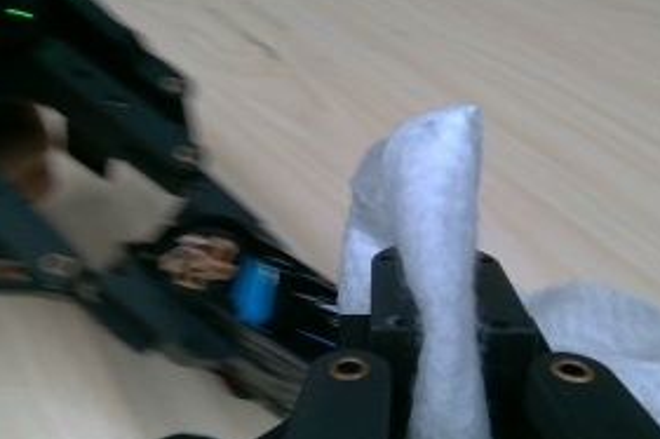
- the car width across: 1.2 centimetres
- depth of the folded white wipe: 9.2 centimetres
